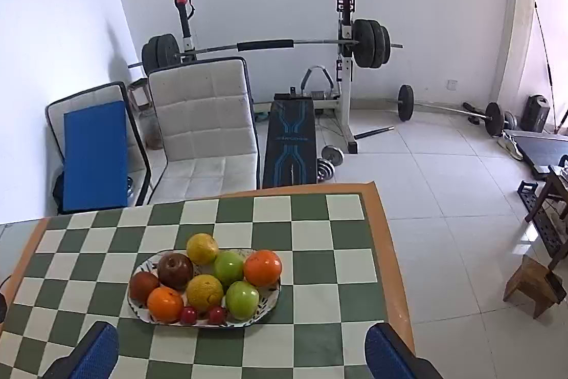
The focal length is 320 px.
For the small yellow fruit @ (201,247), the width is 5.4 cm.
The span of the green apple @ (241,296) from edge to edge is 5.2 cm.
